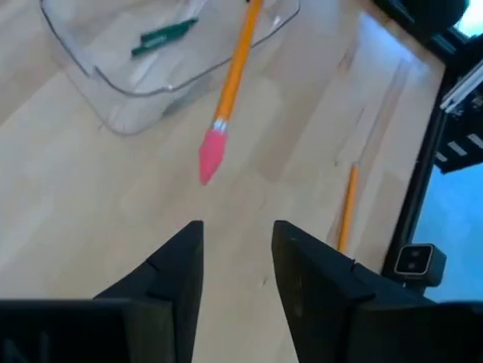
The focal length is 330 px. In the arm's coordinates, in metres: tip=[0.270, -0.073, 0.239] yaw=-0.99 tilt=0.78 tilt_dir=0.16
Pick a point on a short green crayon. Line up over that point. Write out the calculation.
Short green crayon: pixel (165, 36)
Where the gripper would land: (128, 282)
Gap right in the image ≈ 0.018 m
Gap up in the image ≈ 0.301 m
Image right, in the arm's axes = (cos(yaw), sin(yaw)) = (cos(-0.99), sin(-0.99)) = (0.549, -0.836)
Image up, in the arm's axes = (-sin(yaw), cos(yaw)) = (0.836, 0.549)
Move = gap right · image right + gap up · image up = 0.018 · (0.549, -0.836) + 0.301 · (0.836, 0.549) = (0.262, 0.150) m
Target = tip + move = (0.270, -0.073) + (0.262, 0.150) = (0.532, 0.077) m
Distance to move = √(0.262² + 0.150²) = 0.302 m
Lined up before the move (within 0.02 m)? 0.302 ≥ 0.02, so no
